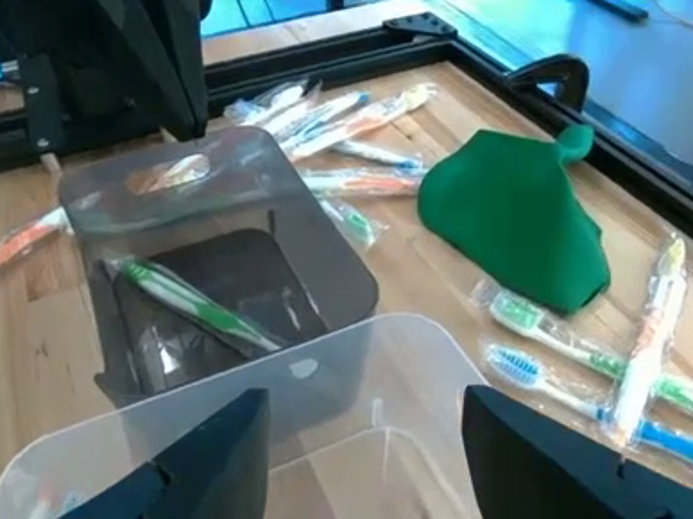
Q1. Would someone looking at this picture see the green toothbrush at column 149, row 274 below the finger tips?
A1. No.

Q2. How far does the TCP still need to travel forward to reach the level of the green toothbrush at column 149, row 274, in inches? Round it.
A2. In the gripper's forward direction, the gap from the tips to the green toothbrush at column 149, row 274 measures 11 in.

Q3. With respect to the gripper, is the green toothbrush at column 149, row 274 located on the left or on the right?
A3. Relative to my fingers, the green toothbrush at column 149, row 274 is on my left.

